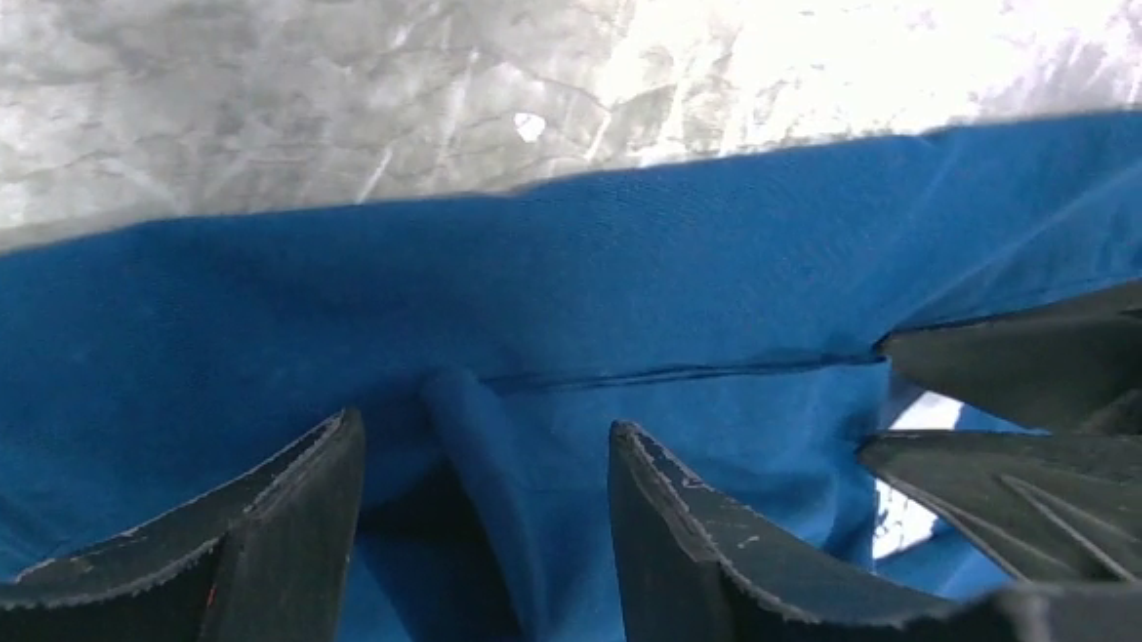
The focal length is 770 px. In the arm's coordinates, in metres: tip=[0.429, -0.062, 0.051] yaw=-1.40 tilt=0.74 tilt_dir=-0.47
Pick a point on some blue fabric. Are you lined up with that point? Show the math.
Blue fabric: pixel (84, 383)
Where the gripper would land if lowered vertically: (443, 400)
Offset right in the picture ≈ -0.066 m
Offset up in the picture ≈ 0.015 m
Picture right, in the arm's axes = (cos(yaw), sin(yaw)) = (cos(-1.40), sin(-1.40)) = (0.170, -0.985)
Picture up, in the arm's axes = (-sin(yaw), cos(yaw)) = (0.985, 0.170)
Move = offset right × picture right + offset up × picture up = -0.066 × (0.170, -0.985) + 0.015 × (0.985, 0.170) = (0.004, 0.068) m
Goal = tip + move = (0.429, -0.062) + (0.004, 0.068) = (0.433, 0.006) m
Distance to move = √(0.004² + 0.068²) = 0.068 m
Lined up (within 0.02 m)? 0.068 ≥ 0.02, so no
